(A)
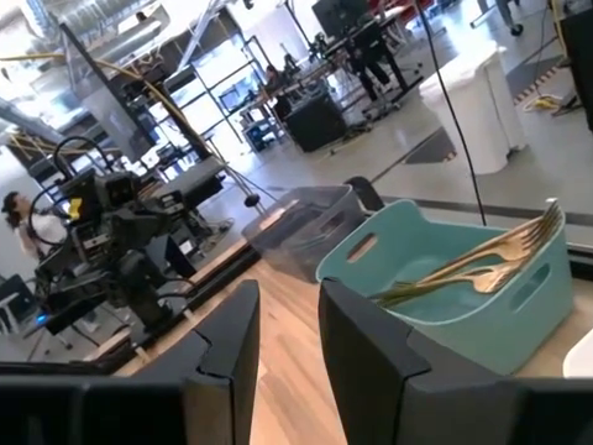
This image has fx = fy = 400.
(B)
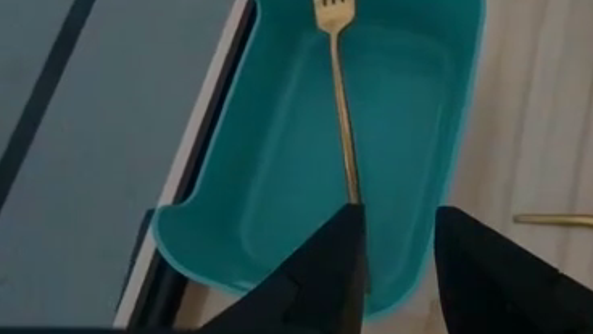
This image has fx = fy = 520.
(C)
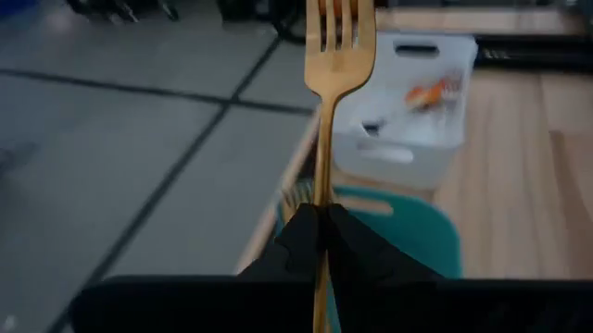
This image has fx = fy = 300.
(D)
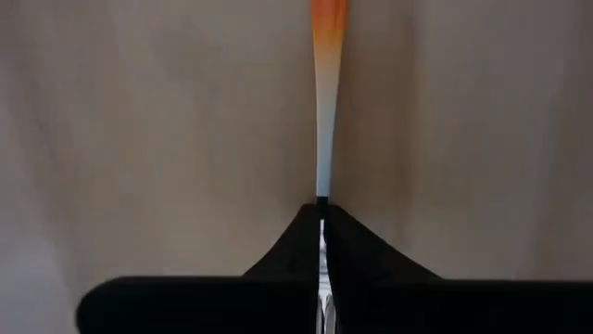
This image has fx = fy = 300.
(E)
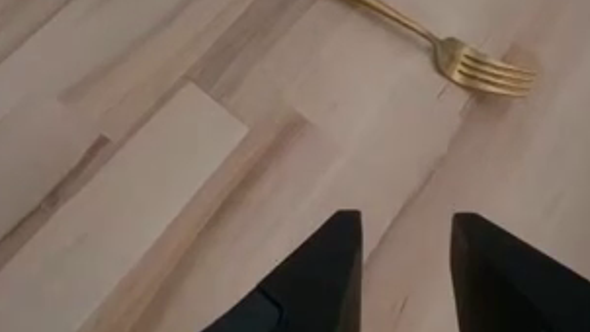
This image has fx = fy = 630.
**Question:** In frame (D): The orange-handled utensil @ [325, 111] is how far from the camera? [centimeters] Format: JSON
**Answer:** {"estimate_cm": 10.0}

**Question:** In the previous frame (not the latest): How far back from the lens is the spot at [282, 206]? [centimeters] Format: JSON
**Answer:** {"estimate_cm": 11.2}

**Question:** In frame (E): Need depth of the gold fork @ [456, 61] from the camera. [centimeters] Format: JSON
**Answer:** {"estimate_cm": 37.8}

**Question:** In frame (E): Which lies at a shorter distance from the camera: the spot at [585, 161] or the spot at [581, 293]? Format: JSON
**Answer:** {"estimate": "spot at [581, 293]"}

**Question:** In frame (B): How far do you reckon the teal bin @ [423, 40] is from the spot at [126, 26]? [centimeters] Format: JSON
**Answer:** {"estimate_cm": 133.7}

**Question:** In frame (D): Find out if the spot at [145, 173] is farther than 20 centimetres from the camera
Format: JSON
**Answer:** {"estimate": false}

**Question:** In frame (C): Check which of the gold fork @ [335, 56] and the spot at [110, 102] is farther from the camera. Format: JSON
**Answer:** {"estimate": "spot at [110, 102]"}

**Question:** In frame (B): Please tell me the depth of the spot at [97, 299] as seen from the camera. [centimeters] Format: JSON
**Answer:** {"estimate_cm": 130.2}

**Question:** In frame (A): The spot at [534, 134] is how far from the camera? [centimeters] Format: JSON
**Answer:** {"estimate_cm": 244.3}

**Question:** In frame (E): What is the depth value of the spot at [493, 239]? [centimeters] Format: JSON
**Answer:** {"estimate_cm": 9.0}

